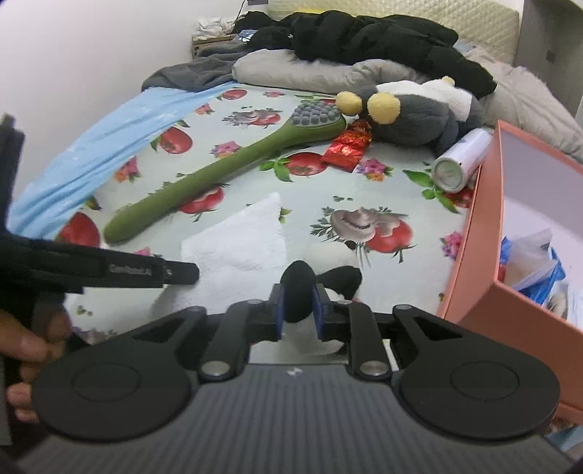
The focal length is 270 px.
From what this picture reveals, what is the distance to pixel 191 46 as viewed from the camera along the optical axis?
151.6 cm

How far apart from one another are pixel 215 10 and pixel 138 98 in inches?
53.86

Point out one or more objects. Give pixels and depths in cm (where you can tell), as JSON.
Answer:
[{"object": "orange box", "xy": [477, 255]}, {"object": "green brush", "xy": [219, 171], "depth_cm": 37.5}, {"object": "panda plush", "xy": [320, 269]}]

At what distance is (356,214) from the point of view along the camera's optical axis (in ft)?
1.108

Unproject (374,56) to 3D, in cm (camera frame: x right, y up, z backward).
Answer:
(20.2, 44.3, -58.7)

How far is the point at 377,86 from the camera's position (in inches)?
17.56

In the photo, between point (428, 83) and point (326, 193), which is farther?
point (428, 83)

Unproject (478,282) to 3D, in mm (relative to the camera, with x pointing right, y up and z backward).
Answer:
(123, -38, -151)

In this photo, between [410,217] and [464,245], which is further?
[410,217]

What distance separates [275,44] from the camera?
0.790 meters

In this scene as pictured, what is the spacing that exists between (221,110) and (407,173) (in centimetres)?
41.9

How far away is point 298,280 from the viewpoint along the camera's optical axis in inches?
5.55

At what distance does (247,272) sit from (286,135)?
256 mm

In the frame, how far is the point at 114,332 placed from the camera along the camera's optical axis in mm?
221

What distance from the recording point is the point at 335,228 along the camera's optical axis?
32.1 cm

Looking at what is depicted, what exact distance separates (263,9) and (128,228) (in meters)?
2.069

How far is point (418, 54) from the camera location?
508 mm

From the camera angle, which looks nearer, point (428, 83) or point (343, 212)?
point (343, 212)
